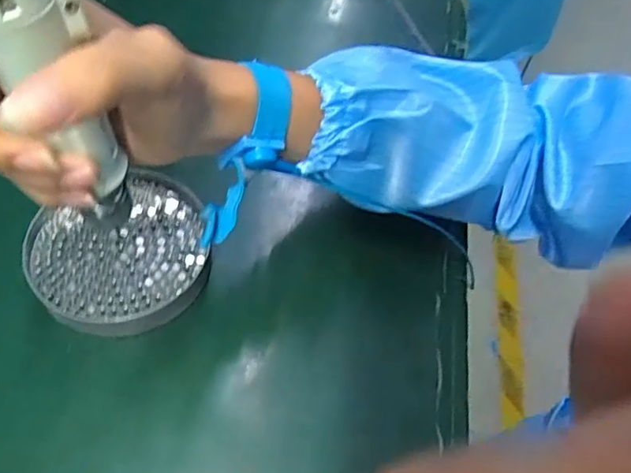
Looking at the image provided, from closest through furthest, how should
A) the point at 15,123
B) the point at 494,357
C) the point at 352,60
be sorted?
the point at 15,123
the point at 352,60
the point at 494,357

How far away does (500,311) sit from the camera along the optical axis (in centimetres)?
122.5

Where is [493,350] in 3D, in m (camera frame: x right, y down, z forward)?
(0.341, 0.224, 1.180)

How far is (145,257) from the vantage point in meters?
0.349

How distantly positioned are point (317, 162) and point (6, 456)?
0.268 metres

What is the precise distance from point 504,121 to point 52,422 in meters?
0.329

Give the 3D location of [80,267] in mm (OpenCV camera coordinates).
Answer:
(-144, 19, 340)

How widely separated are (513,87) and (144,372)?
27.8cm

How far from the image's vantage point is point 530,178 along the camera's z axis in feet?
1.163

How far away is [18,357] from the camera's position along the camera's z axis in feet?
1.213

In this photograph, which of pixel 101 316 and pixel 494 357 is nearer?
pixel 101 316

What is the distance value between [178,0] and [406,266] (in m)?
0.458

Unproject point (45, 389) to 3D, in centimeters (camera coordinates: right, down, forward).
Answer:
(-18.1, 10.3, 36.7)

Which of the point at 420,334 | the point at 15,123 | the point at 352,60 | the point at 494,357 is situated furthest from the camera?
the point at 494,357

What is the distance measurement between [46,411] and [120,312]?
0.337ft

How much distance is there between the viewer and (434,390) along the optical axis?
1.104ft

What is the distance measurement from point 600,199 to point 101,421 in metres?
0.318

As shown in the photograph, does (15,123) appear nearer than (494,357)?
Yes

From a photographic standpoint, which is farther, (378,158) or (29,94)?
(378,158)

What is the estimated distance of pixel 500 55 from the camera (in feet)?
3.918

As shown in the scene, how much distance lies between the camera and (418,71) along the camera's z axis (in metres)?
0.347

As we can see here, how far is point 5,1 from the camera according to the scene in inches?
6.53

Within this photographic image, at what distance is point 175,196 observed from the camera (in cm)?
37.6
